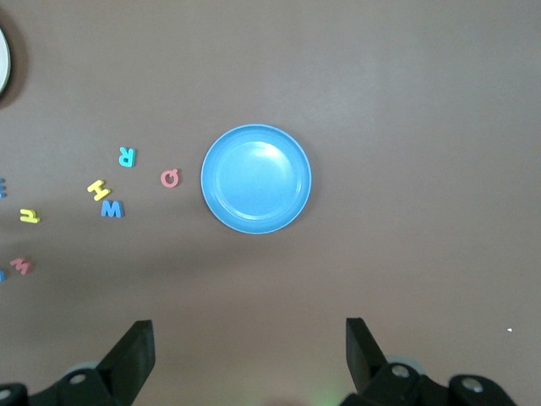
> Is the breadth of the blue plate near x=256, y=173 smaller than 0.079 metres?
No
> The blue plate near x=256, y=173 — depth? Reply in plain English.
The range from the camera to the blue plate near x=256, y=173 is 23.6 inches.
